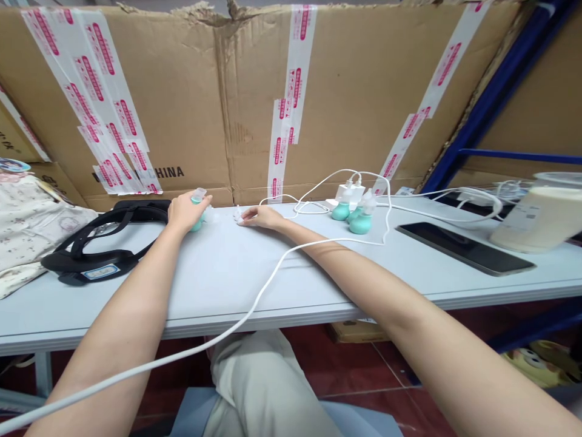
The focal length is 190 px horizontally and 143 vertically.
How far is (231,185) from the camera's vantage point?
509 millimetres

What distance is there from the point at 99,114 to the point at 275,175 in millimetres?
429

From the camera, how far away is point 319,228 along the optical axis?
45.6 cm

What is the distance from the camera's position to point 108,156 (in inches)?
13.75

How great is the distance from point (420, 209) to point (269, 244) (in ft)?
1.463

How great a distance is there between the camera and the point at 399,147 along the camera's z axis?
0.595 metres

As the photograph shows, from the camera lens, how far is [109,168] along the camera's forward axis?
363 millimetres

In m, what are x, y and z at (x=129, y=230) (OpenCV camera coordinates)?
(-0.379, 0.038, 0.369)

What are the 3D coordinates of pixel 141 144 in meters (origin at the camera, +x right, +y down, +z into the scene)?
(-0.338, -0.227, 0.363)

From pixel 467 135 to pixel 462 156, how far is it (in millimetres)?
66

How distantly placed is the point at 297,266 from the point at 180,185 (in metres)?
0.404

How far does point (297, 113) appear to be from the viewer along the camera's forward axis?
44.6 cm

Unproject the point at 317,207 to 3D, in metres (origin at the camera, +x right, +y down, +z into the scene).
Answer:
(0.066, -0.039, 0.557)

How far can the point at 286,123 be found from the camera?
0.453 metres

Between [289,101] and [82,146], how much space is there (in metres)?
0.479

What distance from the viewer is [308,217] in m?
0.504

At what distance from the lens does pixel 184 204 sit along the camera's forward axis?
307mm
